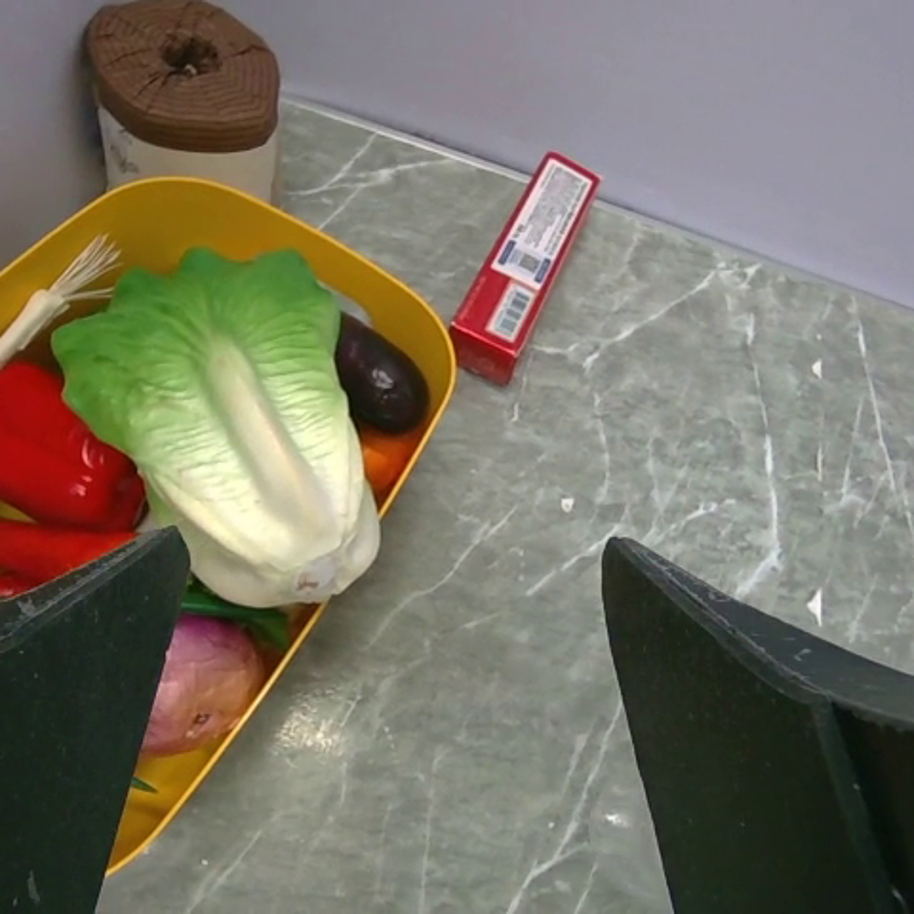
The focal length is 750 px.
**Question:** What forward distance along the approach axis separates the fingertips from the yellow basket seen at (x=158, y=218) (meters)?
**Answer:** 0.269

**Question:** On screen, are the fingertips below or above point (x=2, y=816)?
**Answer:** Above.

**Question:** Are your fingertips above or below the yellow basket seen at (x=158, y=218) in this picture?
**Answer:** Below.

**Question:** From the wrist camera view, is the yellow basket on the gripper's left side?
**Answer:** Yes.

